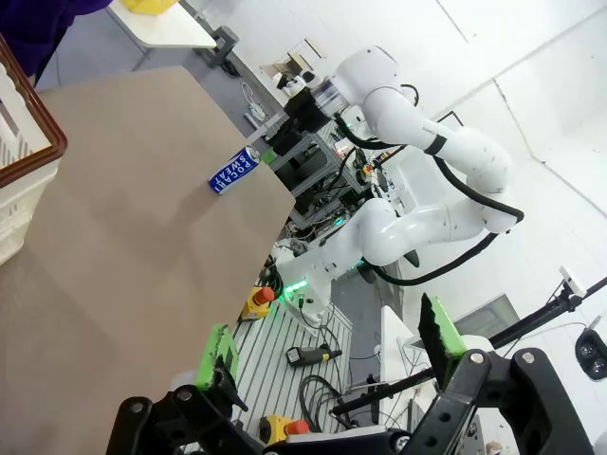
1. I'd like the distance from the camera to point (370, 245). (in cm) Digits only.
87.9
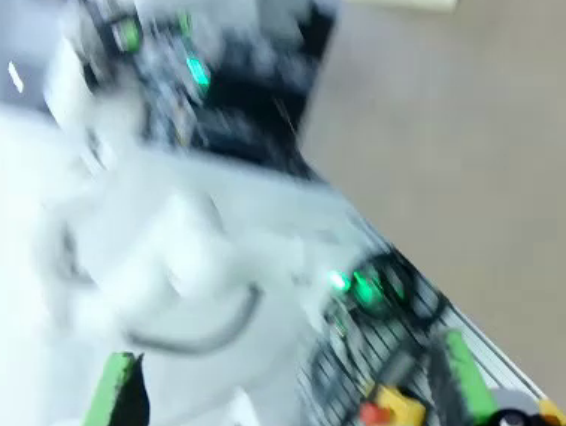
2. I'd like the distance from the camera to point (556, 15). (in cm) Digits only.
53.6
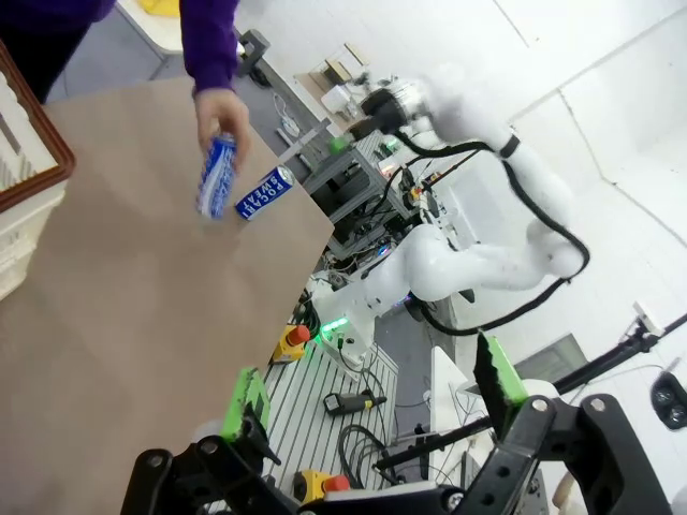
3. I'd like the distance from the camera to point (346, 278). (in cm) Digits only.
275.4
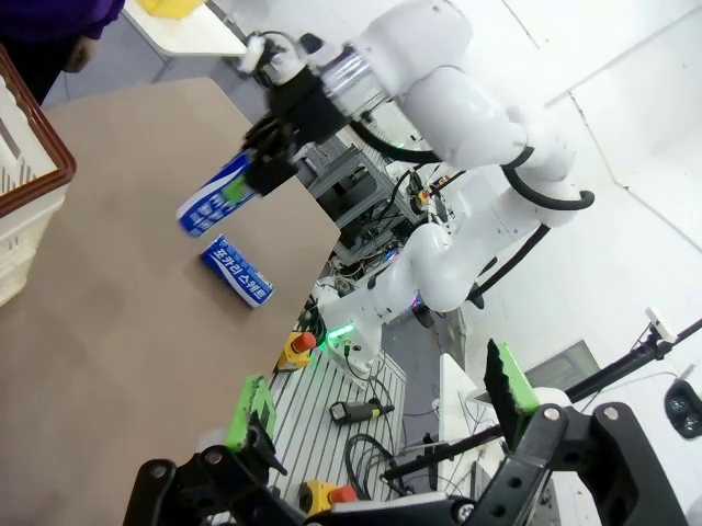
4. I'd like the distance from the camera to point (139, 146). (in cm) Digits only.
62.8
